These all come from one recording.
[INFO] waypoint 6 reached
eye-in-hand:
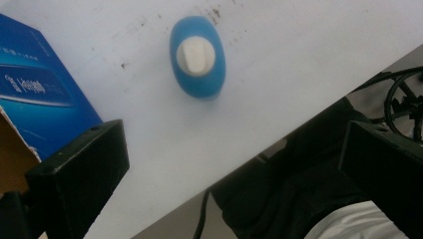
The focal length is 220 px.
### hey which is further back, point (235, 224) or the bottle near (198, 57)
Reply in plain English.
When point (235, 224) and the bottle near (198, 57) are compared by camera distance, the farther is point (235, 224).

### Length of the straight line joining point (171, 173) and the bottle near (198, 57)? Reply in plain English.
The Euclidean distance from point (171, 173) to the bottle near (198, 57) measures 26.1 centimetres.

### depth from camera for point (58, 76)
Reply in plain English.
The scene depth at point (58, 76) is 33.0 centimetres.

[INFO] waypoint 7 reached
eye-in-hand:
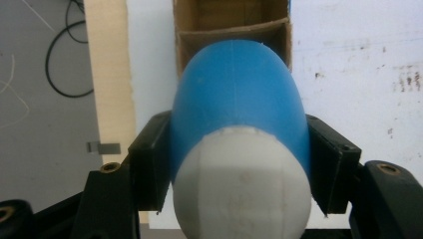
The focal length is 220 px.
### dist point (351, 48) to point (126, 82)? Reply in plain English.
From point (351, 48) to point (126, 82) it is 37.1 centimetres.

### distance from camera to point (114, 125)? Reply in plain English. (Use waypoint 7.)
The distance between the lens and point (114, 125) is 39.6 centimetres.

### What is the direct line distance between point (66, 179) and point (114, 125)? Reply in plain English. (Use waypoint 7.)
Taking depth into account, point (66, 179) and point (114, 125) are 97.4 centimetres apart.

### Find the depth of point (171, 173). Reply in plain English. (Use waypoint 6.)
Along the camera's viewing axis, point (171, 173) is 38.3 centimetres out.

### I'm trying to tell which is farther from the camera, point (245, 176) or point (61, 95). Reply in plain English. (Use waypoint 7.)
Seen from the camera, of point (245, 176) and point (61, 95) the further one is point (61, 95).

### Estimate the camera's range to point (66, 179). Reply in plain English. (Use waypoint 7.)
The distance from the camera to point (66, 179) is 111.9 centimetres.

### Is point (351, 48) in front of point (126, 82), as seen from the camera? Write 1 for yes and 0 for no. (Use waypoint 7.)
1

